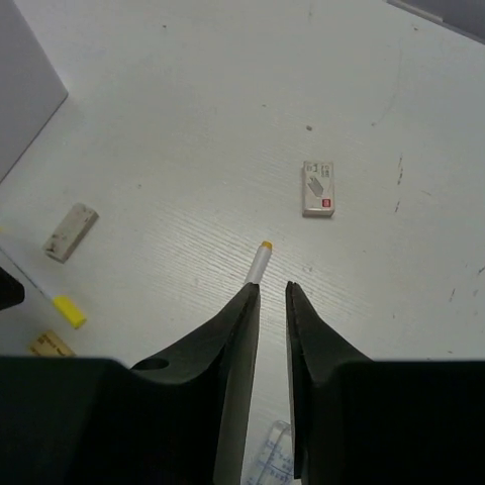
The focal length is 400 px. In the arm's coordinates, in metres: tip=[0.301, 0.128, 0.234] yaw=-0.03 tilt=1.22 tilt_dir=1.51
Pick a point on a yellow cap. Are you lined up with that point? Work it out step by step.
Yellow cap: pixel (63, 303)
Where the gripper would land if it went straight down: (259, 347)
Offset right in the image ≈ -0.174 m
Offset up in the image ≈ 0.034 m
Image right, in the arm's axes = (cos(yaw), sin(yaw)) = (cos(-0.03), sin(-0.03)) = (1.000, -0.030)
Image up, in the arm's axes = (-sin(yaw), cos(yaw)) = (0.030, 1.000)
Move = offset right * image right + offset up * image up = -0.174 * (1.000, -0.030) + 0.034 * (0.030, 1.000) = (-0.173, 0.039) m
Goal = tip + move = (0.301, 0.128) + (-0.173, 0.039) = (0.128, 0.167) m
Length of the move = sqrt((-0.173)^2 + 0.039^2) = 0.177 m
Lined up (within 0.02 m)? 0.177 >= 0.02, so no
